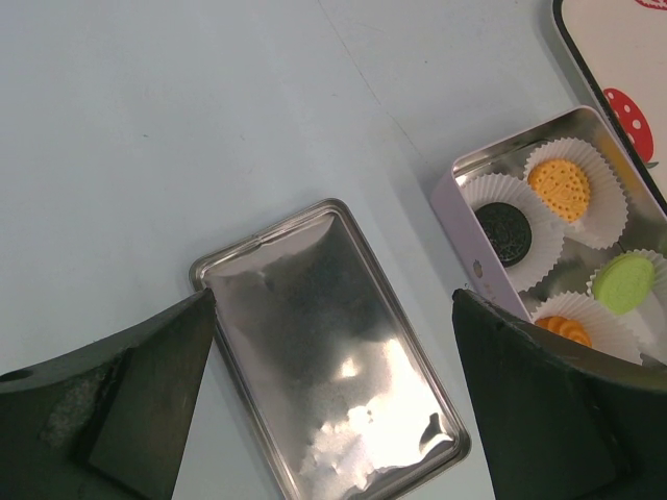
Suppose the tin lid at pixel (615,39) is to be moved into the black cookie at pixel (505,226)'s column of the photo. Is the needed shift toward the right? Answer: no
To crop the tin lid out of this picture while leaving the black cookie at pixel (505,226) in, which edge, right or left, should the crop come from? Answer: right
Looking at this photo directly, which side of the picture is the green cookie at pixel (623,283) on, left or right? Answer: right
